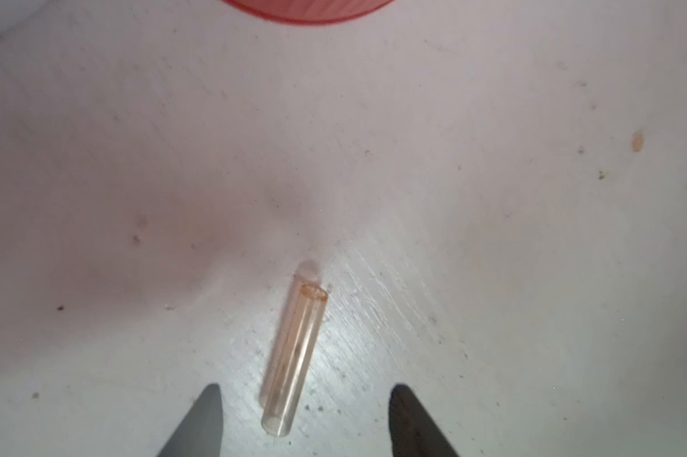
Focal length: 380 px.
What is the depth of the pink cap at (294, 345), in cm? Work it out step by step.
True size ~ 5.3 cm
Edges: (269, 432), (313, 283)
Size in the image = sqrt((313 - 269)**2 + (432 - 283)**2) = 155 px
Depth = focal length * true size / size in the image = 380 * 5.3 / 155 = 13.0 cm
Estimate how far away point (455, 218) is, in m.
0.135
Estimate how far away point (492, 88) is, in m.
0.129
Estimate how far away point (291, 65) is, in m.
0.113
